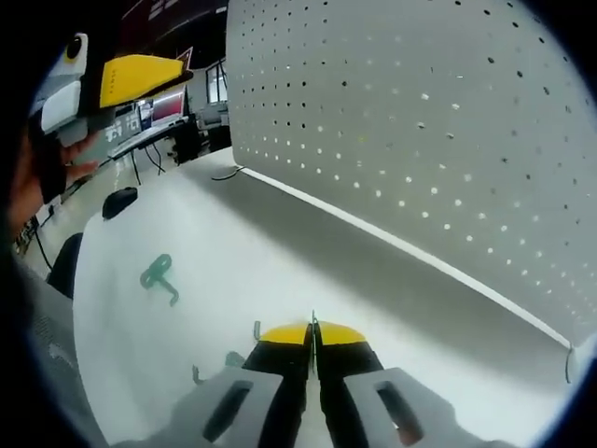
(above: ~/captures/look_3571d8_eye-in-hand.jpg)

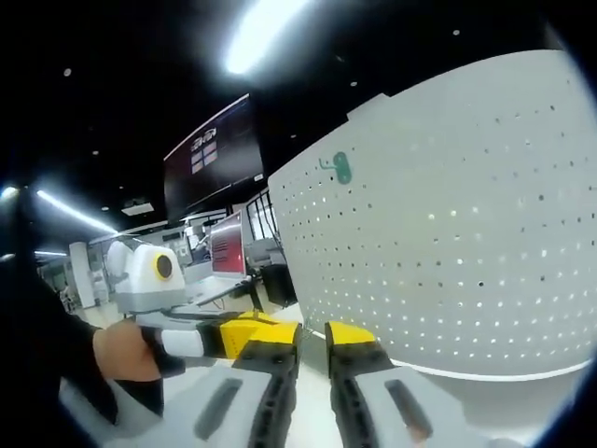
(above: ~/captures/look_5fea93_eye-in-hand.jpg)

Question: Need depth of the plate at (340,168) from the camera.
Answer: 26.0 centimetres

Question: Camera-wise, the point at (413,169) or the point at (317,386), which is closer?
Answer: The point at (413,169)

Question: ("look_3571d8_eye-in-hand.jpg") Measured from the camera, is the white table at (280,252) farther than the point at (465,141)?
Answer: Yes

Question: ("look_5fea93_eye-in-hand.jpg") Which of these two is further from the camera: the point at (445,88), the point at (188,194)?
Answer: The point at (188,194)

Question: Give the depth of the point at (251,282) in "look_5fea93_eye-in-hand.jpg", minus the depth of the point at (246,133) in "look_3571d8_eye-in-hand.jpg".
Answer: 37.5 centimetres

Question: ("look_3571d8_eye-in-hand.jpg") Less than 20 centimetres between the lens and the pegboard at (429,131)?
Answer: Yes

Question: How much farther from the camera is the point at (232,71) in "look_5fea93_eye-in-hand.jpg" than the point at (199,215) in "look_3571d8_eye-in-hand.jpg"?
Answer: 132.2 centimetres

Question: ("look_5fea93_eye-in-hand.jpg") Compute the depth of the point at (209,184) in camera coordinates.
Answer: 65.5 centimetres

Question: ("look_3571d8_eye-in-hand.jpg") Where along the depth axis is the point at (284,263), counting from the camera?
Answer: 18.2 centimetres

